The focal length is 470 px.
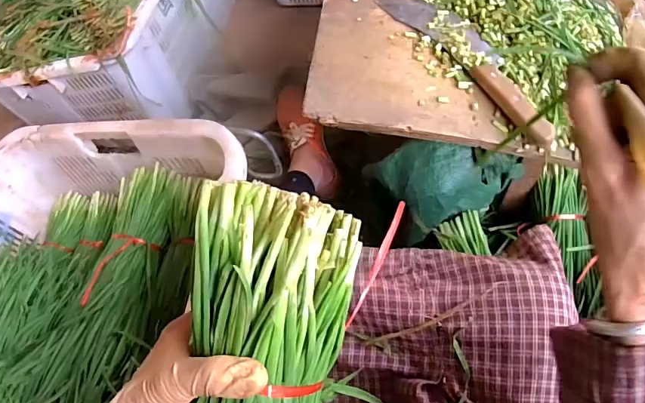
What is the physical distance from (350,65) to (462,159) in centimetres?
19.5

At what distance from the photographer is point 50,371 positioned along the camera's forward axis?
1.602 ft

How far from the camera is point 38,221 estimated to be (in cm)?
72.9

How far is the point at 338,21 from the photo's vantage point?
22.80 inches

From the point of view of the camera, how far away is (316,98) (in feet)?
1.730

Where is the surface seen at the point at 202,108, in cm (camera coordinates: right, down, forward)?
(-25.9, -21.3, 100.4)

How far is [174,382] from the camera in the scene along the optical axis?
0.743 feet

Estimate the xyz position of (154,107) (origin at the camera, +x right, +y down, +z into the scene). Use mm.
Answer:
(-322, -195, 869)

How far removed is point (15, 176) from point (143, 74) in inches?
12.04

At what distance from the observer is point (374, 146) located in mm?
1048

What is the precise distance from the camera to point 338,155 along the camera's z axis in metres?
1.024

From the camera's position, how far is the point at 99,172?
70.4cm

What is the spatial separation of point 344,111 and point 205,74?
0.631 m

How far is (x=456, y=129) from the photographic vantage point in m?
0.494

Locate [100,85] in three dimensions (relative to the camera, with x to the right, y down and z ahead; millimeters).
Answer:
(-402, -235, 787)
